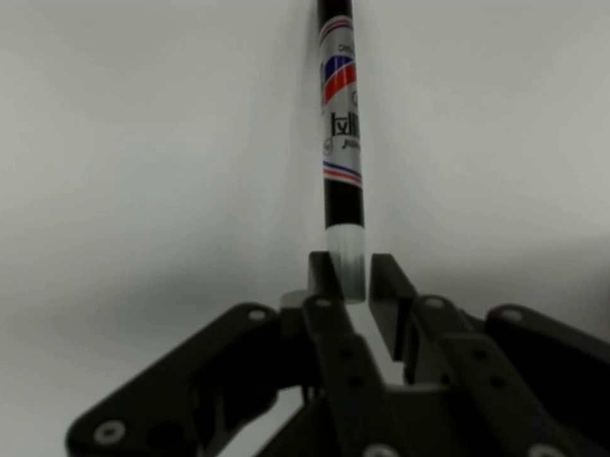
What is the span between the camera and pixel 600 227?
0.815ft

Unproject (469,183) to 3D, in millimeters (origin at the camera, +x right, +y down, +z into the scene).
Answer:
(81, -23, 238)

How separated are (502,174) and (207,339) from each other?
0.610ft

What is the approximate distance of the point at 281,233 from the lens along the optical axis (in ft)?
0.760

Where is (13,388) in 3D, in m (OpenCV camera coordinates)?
(-0.149, 0.082, 0.227)

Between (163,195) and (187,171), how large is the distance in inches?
0.66

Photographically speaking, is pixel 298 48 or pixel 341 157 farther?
pixel 298 48

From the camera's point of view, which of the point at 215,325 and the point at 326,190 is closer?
the point at 215,325

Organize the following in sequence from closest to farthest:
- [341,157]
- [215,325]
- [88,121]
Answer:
1. [215,325]
2. [341,157]
3. [88,121]

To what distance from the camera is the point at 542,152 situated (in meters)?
0.240

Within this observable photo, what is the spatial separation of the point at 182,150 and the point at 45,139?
65mm

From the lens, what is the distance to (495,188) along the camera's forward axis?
24.0 centimetres

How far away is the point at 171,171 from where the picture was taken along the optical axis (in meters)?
0.223

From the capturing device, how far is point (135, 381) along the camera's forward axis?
94 mm

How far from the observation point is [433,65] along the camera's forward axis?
230mm

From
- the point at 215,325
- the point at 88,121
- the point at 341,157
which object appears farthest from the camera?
the point at 88,121

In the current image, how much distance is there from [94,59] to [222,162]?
7.6 cm

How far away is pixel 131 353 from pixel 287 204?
11.0 centimetres

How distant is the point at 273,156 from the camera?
8.93 inches

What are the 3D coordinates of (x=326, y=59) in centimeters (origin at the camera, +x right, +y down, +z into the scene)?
(0.9, -7.1, 19.6)

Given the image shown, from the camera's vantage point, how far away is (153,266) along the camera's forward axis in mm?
227

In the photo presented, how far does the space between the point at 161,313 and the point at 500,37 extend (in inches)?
8.40

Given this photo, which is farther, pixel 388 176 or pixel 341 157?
pixel 388 176
